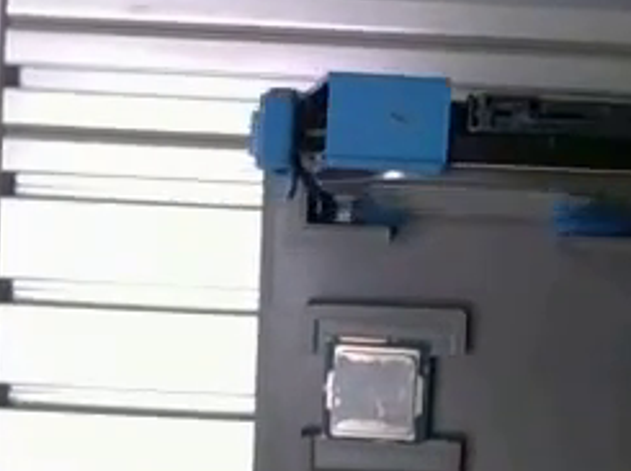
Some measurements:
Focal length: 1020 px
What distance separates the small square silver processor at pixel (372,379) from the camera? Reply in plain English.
The camera sees the small square silver processor at pixel (372,379) at a depth of 14.1 inches.

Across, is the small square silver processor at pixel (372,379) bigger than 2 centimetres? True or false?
true

